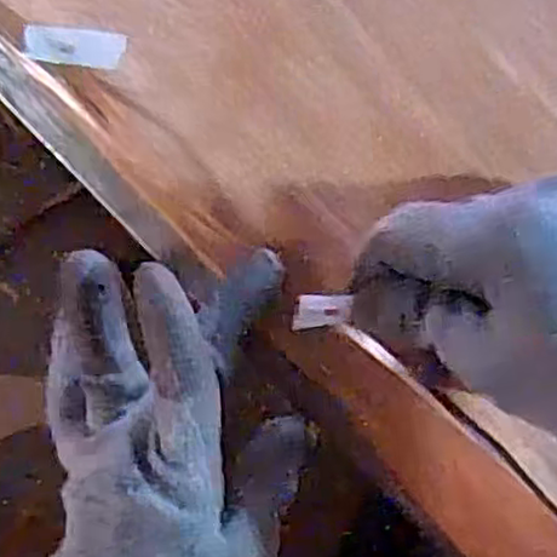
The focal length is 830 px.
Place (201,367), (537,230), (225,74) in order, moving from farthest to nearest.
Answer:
(225,74) → (201,367) → (537,230)

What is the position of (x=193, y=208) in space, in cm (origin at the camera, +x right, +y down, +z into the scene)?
(-3.3, -2.7, 32.4)

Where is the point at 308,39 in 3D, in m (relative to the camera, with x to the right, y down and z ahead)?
(0.011, -0.087, 0.307)

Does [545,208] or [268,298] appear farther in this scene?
[268,298]

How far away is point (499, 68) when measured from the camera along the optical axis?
307 millimetres

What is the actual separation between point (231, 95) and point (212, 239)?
5.4 centimetres

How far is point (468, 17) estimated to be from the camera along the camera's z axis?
1.003 ft

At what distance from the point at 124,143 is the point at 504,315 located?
163mm

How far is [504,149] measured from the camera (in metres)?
0.309

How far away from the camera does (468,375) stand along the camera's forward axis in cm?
25.3

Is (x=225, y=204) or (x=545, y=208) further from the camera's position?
(x=225, y=204)

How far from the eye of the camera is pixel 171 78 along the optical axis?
1.039 feet

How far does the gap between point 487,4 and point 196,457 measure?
0.638 feet

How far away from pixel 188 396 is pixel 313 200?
3.46 inches

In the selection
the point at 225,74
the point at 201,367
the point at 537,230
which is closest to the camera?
the point at 537,230

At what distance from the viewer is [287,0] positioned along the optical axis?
0.306 meters

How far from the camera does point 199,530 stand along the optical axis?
0.286m

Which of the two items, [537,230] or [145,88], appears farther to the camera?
[145,88]

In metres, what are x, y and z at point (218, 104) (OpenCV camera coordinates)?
(-0.022, -0.065, 0.315)

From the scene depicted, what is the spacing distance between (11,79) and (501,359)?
21.4cm

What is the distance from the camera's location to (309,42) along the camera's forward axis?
307 mm

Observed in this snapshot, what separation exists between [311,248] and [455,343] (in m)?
0.081

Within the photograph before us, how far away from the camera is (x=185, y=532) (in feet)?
0.925
